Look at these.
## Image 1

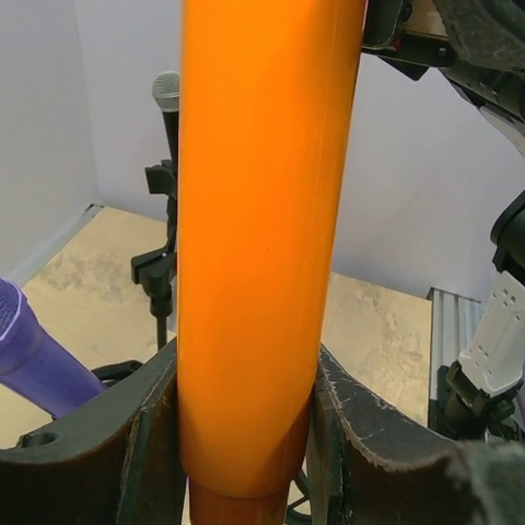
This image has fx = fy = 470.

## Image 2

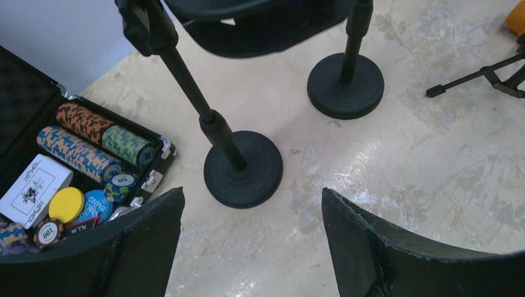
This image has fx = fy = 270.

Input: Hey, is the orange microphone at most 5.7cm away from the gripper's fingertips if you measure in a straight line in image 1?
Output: no
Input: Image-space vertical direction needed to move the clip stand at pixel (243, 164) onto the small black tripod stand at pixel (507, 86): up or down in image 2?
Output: up
